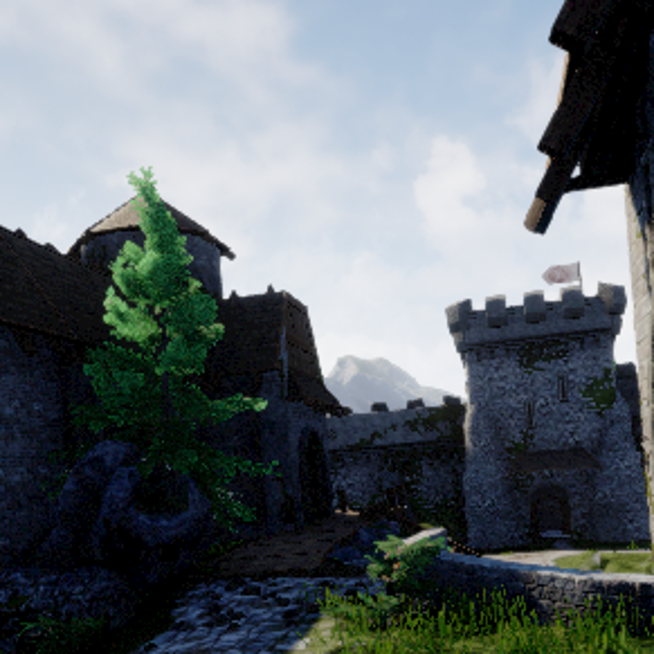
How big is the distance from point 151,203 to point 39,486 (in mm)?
7382

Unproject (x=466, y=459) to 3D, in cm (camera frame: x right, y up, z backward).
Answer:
(985, -941, -4932)

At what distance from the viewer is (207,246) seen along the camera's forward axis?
30.7 meters

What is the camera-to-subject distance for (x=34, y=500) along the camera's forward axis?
54.2ft

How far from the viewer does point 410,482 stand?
52838 mm

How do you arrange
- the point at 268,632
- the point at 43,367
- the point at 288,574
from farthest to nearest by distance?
the point at 43,367 > the point at 288,574 > the point at 268,632

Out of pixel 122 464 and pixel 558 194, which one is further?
pixel 122 464

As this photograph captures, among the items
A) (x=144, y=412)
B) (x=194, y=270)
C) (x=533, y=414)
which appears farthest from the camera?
(x=533, y=414)

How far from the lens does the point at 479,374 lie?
164 feet

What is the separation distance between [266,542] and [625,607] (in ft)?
50.2

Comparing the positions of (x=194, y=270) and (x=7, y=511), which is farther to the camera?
(x=194, y=270)

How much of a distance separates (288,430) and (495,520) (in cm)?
2603

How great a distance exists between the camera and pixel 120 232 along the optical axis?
29.1m

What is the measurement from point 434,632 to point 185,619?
5.75 metres

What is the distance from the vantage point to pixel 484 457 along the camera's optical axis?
48.2 metres

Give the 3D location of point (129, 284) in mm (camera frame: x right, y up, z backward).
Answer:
(-4673, 852, -18125)

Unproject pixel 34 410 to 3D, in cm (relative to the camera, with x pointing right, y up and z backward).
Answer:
(-677, -205, -1722)

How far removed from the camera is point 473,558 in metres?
10.9

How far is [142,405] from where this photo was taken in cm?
1657

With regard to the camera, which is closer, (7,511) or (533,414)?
(7,511)

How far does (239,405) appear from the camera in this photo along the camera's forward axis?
1729 centimetres

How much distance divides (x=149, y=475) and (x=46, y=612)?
366 centimetres

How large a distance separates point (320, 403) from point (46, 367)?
1251 cm
